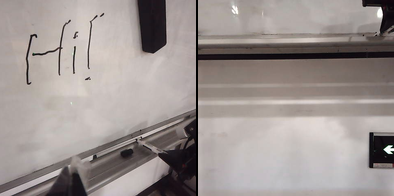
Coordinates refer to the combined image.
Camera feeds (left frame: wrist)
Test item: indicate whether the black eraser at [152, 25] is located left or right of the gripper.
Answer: right
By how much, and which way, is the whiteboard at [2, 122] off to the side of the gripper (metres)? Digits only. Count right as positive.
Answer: -0.125
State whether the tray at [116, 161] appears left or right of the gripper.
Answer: right
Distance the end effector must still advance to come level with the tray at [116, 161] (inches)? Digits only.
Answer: 10.9
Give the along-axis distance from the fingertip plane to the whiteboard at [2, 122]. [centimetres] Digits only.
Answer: 17.0
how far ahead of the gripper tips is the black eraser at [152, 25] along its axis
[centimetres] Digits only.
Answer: 32.7
